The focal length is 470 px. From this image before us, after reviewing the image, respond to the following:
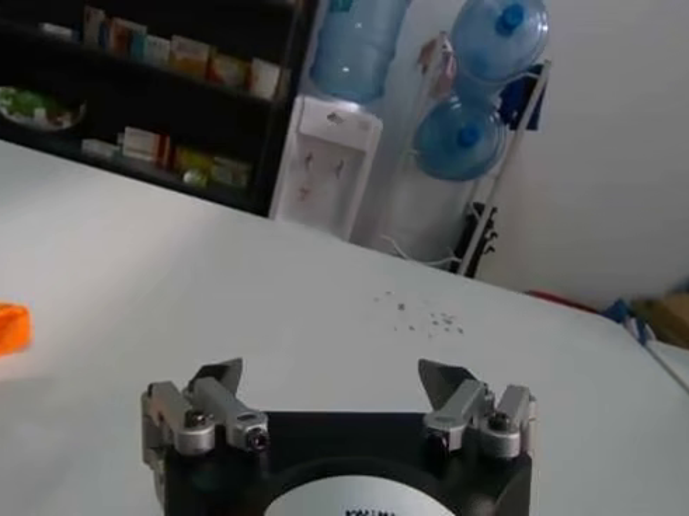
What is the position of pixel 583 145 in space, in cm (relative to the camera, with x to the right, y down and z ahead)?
(90.1, -42.9, 183.4)

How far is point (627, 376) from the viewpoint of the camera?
553mm

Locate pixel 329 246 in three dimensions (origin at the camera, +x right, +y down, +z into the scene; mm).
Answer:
(-23, -16, 641)

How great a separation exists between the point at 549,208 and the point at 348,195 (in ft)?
2.885

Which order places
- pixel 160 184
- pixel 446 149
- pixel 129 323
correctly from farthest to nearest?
pixel 160 184 → pixel 446 149 → pixel 129 323

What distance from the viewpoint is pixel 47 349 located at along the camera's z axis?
31.8cm

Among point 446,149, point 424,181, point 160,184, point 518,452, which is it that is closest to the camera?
point 518,452

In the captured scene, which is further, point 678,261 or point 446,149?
point 678,261

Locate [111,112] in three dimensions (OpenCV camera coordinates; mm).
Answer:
(-960, -598, 1843)

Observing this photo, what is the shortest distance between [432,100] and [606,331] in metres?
1.074

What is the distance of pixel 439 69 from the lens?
4.853ft

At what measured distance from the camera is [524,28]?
1.295 meters

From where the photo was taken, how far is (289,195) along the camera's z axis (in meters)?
1.595

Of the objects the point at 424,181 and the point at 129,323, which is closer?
the point at 129,323

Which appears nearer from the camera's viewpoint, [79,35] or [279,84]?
[279,84]

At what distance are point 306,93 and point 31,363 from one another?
58.29 inches

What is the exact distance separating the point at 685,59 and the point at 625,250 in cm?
71.4

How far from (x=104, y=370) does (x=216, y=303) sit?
0.134 metres

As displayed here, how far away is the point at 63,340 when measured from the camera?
33.2 cm

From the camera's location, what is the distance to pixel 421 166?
62.95 inches

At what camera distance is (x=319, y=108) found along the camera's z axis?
4.799 feet

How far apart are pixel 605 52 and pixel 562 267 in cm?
82.6

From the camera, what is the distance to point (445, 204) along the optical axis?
1941mm
